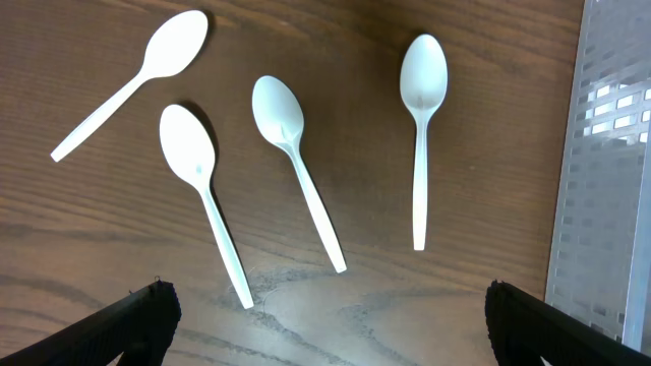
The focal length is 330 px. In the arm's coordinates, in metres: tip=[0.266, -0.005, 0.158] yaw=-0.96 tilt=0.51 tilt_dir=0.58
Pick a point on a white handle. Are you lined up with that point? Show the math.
White handle: at (225, 243)
Where the gripper would land: (322, 237)
Gap right in the image ≈ -0.077 m
Gap up in the image ≈ -0.005 m
Image right, in the arm's axes = (cos(yaw), sin(yaw)) = (cos(-0.96), sin(-0.96)) = (0.574, -0.819)
Image up, in the arm's axes = (-sin(yaw), cos(yaw)) = (0.819, 0.574)
Move = gap right * image right + gap up * image up = -0.077 * (0.574, -0.819) + (-0.005) * (0.819, 0.574) = (-0.048, 0.060) m
Target = tip + move = (0.266, -0.005) + (-0.048, 0.060) = (0.218, 0.055) m
Distance to move = sqrt((-0.048)^2 + 0.060^2) = 0.077 m
Lined up (within 0.02 m)? 0.077 >= 0.02, so no
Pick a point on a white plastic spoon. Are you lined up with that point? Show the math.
White plastic spoon: at (423, 72)
Where the gripper would land: (322, 237)
Gap right in the image ≈ 0.078 m
Gap up in the image ≈ 0.131 m
Image right, in the arm's axes = (cos(yaw), sin(yaw)) = (cos(-0.96), sin(-0.96)) = (0.574, -0.819)
Image up, in the arm's axes = (-sin(yaw), cos(yaw)) = (0.819, 0.574)
Move = gap right * image right + gap up * image up = 0.078 * (0.574, -0.819) + 0.131 * (0.819, 0.574) = (0.152, 0.011) m
Target = tip + move = (0.266, -0.005) + (0.152, 0.011) = (0.418, 0.006) m
Distance to move = sqrt(0.152^2 + 0.011^2) = 0.152 m
Lined up (within 0.02 m)? 0.152 >= 0.02, so no
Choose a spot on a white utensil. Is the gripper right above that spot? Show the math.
White utensil: at (277, 108)
Where the gripper would land: (322, 237)
Gap right in the image ≈ -0.037 m
Gap up in the image ≈ 0.103 m
Image right, in the arm's axes = (cos(yaw), sin(yaw)) = (cos(-0.96), sin(-0.96)) = (0.574, -0.819)
Image up, in the arm's axes = (-sin(yaw), cos(yaw)) = (0.819, 0.574)
Move = gap right * image right + gap up * image up = -0.037 * (0.574, -0.819) + 0.103 * (0.819, 0.574) = (0.063, 0.089) m
Target = tip + move = (0.266, -0.005) + (0.063, 0.089) = (0.329, 0.084) m
Distance to move = sqrt(0.063^2 + 0.089^2) = 0.109 m
Lined up (within 0.02 m)? 0.109 >= 0.02, so no
